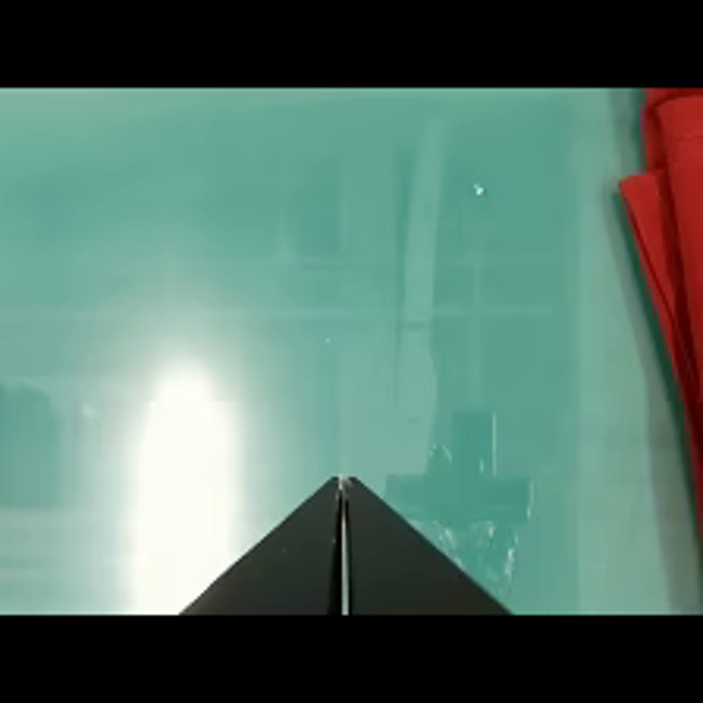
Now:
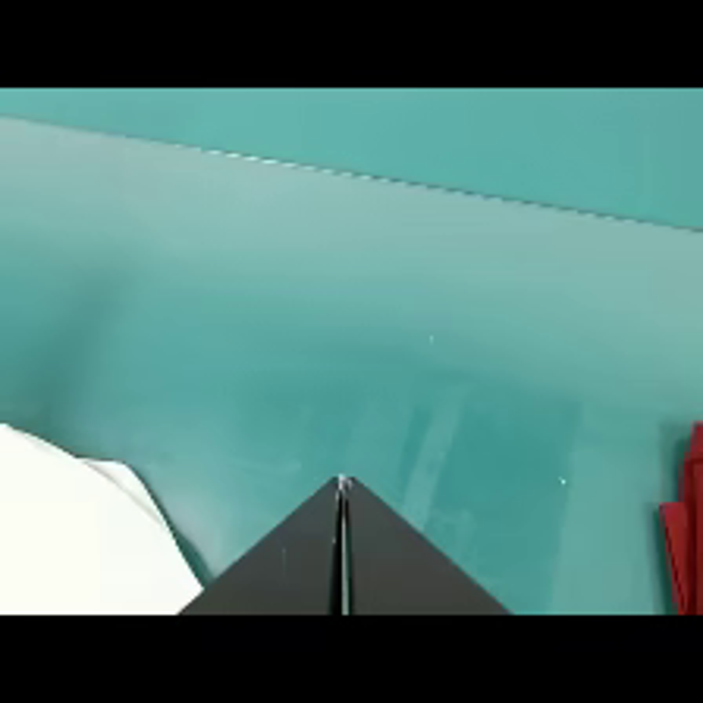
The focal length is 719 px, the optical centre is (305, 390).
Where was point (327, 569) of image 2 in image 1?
on the gripper
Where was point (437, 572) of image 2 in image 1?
on the gripper
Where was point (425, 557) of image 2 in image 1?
on the gripper
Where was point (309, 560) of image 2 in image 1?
on the gripper
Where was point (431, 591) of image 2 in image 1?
on the gripper
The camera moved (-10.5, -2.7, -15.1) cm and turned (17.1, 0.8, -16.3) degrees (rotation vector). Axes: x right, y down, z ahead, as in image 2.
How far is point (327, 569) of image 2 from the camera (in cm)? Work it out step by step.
In image 1: it moves with the camera, so can't triangulate
Estimated depth ≈ 11.9 cm
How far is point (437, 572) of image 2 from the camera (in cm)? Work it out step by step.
In image 1: it moves with the camera, so can't triangulate
Estimated depth ≈ 12.0 cm
